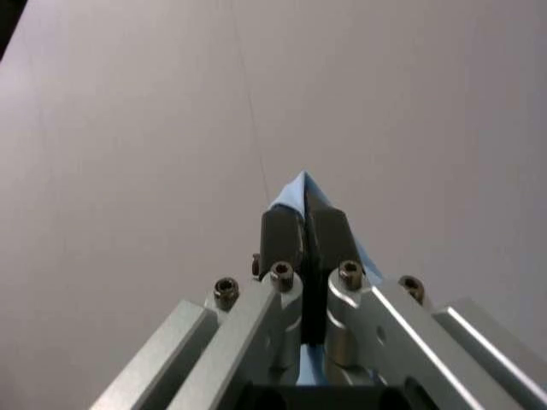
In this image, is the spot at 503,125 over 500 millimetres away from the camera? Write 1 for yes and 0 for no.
0
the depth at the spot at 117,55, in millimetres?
About 879 millimetres.
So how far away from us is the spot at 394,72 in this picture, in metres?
Approximately 0.440 metres.
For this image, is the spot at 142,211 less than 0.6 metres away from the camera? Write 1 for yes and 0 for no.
0
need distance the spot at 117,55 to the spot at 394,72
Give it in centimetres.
Estimated: 84.1 centimetres.
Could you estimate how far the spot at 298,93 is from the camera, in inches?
That's 21.3 inches.
